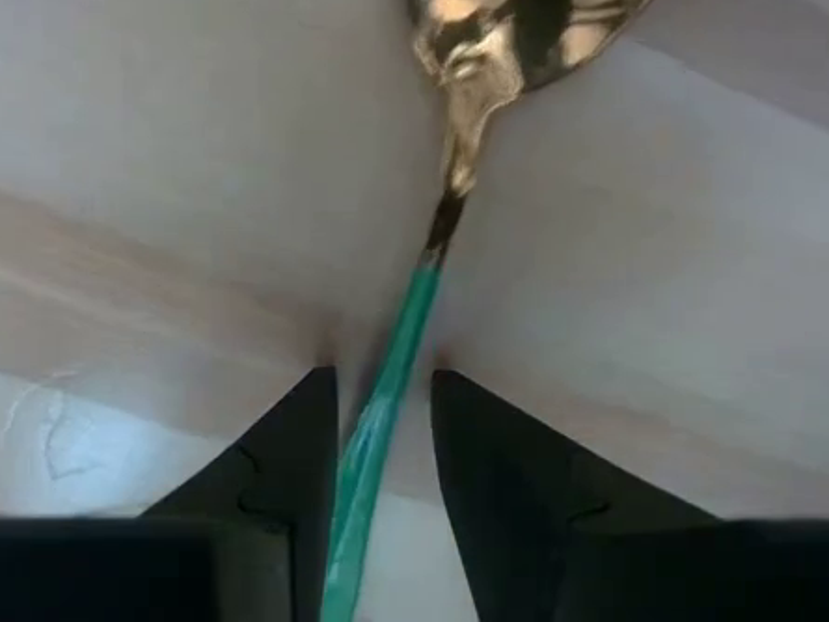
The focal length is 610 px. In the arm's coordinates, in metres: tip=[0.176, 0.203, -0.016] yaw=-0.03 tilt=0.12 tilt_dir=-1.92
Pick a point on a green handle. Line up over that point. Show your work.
Green handle: at (397, 371)
Spot straight below the gripper: (388, 394)
Gap right in the picture ≈ 0.001 m
Gap up in the picture ≈ 0.008 m
Picture right, in the arm's axes = (cos(yaw), sin(yaw)) = (cos(-0.03), sin(-0.03)) = (1.000, -0.030)
Picture up, in the arm's axes = (-sin(yaw), cos(yaw)) = (0.030, 1.000)
Move = gap right × picture right + gap up × picture up = 0.001 × (1.000, -0.030) + 0.008 × (0.030, 1.000) = (0.001, 0.008) m
Target = tip + move = (0.176, 0.203) + (0.001, 0.008) = (0.177, 0.211) m
Length of the move = √(0.001² + 0.008²) = 0.008 m
Lined up before moving (within 0.02 m)? 0.008 < 0.02, so yes
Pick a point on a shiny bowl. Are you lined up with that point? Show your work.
Shiny bowl: at (533, 6)
Spot straight below the gripper: (388, 394)
Gap right in the picture ≈ 0.015 m
Gap up in the picture ≈ 0.063 m
Picture right, in the arm's axes = (cos(yaw), sin(yaw)) = (cos(-0.03), sin(-0.03)) = (1.000, -0.030)
Picture up, in the arm's axes = (-sin(yaw), cos(yaw)) = (0.030, 1.000)
Move = gap right × picture right + gap up × picture up = 0.015 × (1.000, -0.030) + 0.063 × (0.030, 1.000) = (0.017, 0.063) m
Target = tip + move = (0.176, 0.203) + (0.017, 0.063) = (0.193, 0.266) m
Length of the move = √(0.017² + 0.063²) = 0.065 m
Lined up (within 0.02 m)? 0.065 ≥ 0.02, so no
